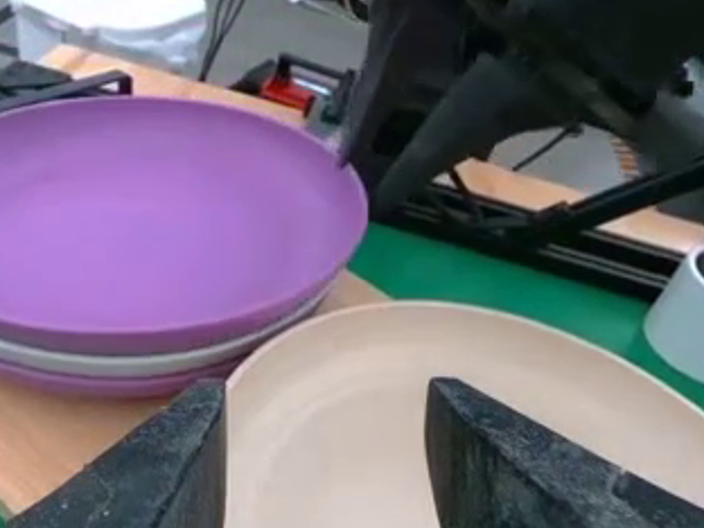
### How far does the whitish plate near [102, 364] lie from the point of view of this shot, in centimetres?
Roughly 23.2 cm

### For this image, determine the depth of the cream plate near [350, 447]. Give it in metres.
Roughly 0.263 m

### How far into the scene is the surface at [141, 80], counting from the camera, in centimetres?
Roughly 78.0 cm

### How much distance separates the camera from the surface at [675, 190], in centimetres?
Roughly 63.7 cm

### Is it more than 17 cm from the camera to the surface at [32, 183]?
Yes

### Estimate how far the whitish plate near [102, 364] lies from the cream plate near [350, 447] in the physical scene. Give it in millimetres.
Roughly 93 mm

